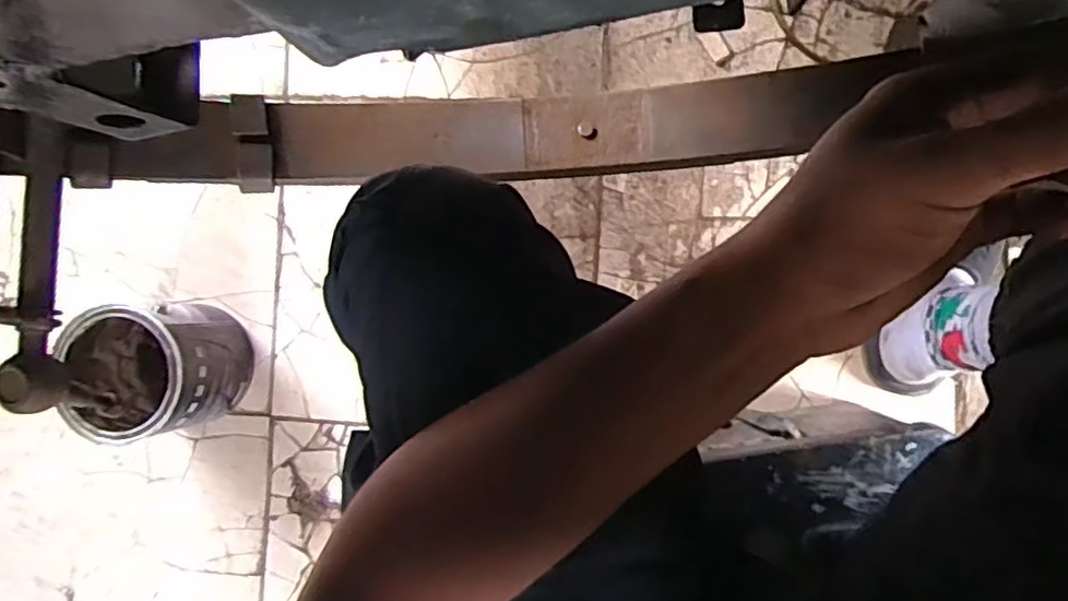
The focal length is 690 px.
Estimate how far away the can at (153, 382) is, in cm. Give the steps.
Edges: (52, 355), (255, 355)
True size ≈ 23.5 cm
Size in pixels = 255 − 52 = 203 px
Depth = focal length × true size / size in pixels = 690 × 23.5 / 203 = 79.9 cm
